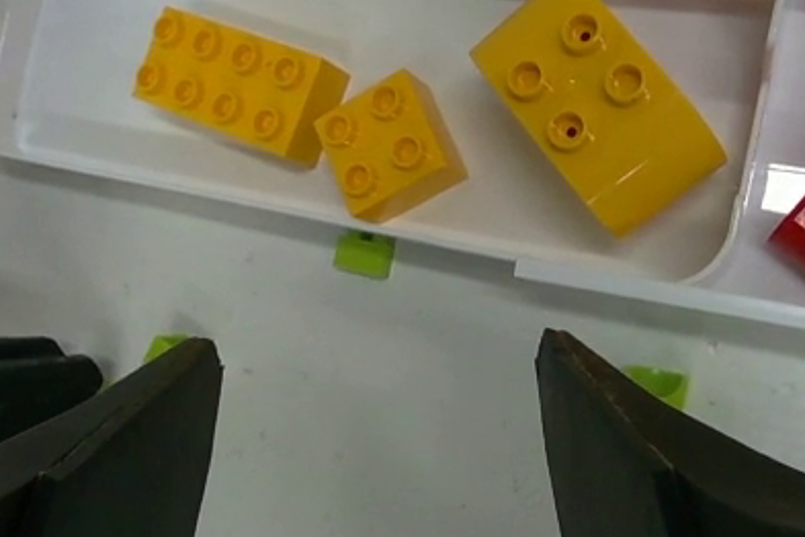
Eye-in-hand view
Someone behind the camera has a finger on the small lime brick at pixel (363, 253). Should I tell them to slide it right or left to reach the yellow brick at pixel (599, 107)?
Right.
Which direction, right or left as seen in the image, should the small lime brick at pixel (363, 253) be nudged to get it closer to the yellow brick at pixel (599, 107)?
Right.
